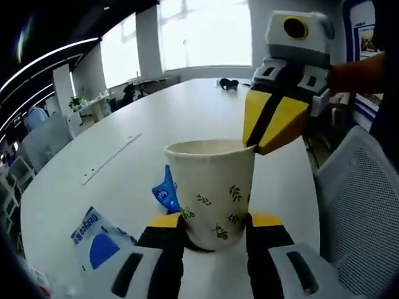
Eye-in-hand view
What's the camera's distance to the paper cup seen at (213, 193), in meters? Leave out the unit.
0.074
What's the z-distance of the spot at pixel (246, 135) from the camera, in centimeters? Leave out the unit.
8.8
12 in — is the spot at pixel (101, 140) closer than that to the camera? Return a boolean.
false
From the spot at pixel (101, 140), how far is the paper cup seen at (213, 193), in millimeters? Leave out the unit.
657
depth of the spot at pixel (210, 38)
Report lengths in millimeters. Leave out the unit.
1864
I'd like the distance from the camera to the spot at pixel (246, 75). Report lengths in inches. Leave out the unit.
77.0
